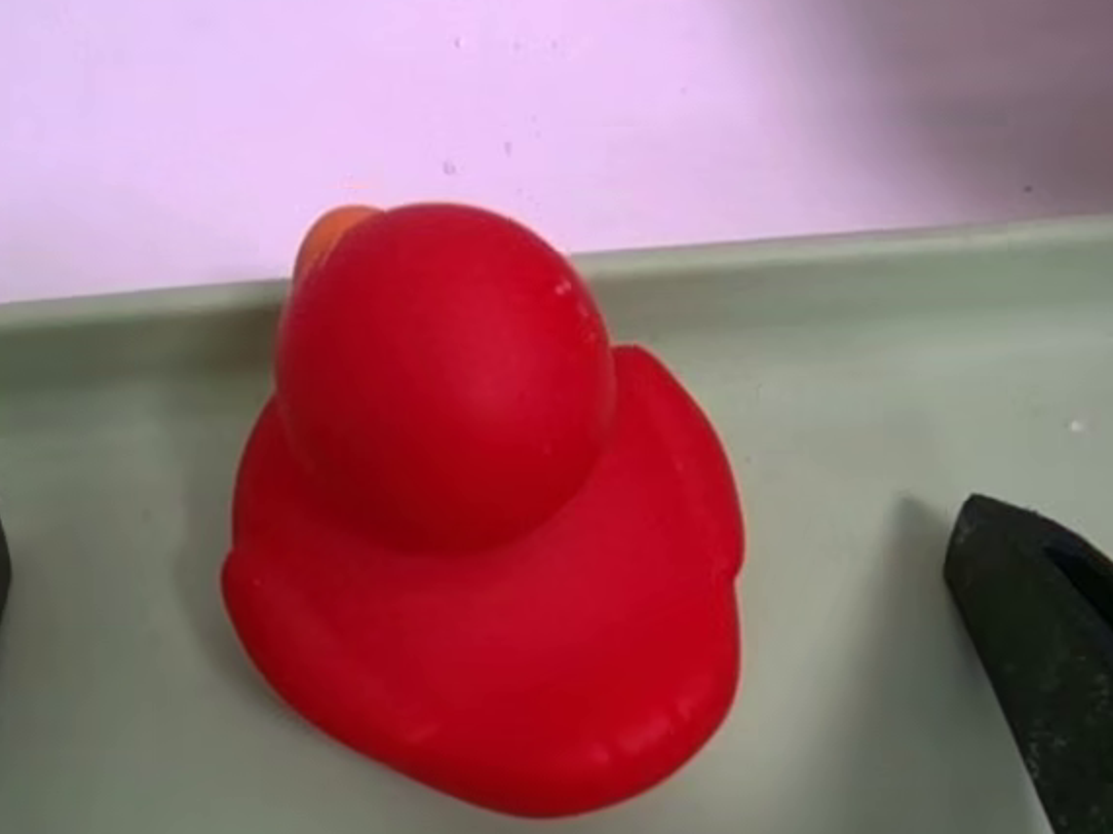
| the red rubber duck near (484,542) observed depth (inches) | 4 |
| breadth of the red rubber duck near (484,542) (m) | 0.05 |
